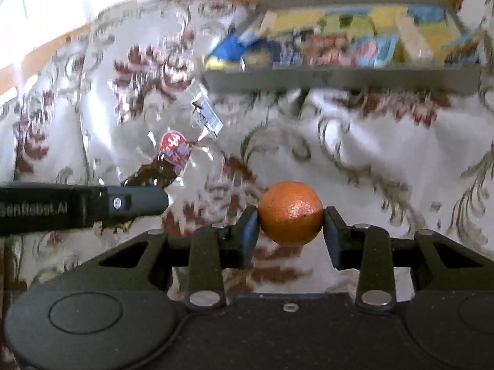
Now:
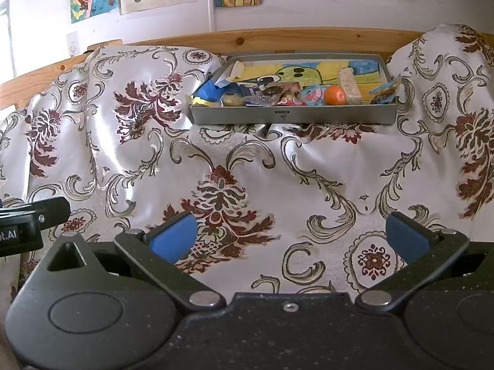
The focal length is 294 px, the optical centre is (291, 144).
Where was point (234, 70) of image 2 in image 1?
[265, 20]
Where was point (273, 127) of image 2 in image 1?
[311, 97]
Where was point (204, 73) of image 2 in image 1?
[225, 27]
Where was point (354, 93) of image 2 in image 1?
[420, 49]
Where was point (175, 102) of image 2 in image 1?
[186, 66]
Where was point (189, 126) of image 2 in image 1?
[202, 95]
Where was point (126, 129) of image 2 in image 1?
[126, 106]
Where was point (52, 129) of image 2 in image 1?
[45, 114]
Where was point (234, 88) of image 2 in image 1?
[262, 44]
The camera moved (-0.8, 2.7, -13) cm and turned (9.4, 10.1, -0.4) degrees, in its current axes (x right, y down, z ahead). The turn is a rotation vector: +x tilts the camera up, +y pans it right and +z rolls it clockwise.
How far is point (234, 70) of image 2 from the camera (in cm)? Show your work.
In image 1: (265, 20)
Lens distortion: too large to triangulate
Depth by eye ≈ 66.4 cm
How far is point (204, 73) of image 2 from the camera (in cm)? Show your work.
In image 1: (225, 27)
Lens distortion: too large to triangulate
Depth by eye ≈ 58.6 cm
